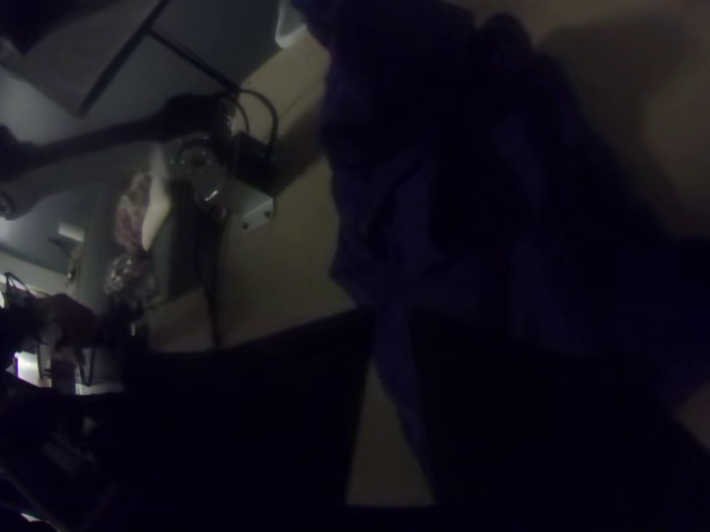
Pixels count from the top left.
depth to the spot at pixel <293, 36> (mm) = 432
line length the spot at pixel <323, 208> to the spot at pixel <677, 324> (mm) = 286
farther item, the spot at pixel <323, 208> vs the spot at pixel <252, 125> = spot at pixel <252, 125>
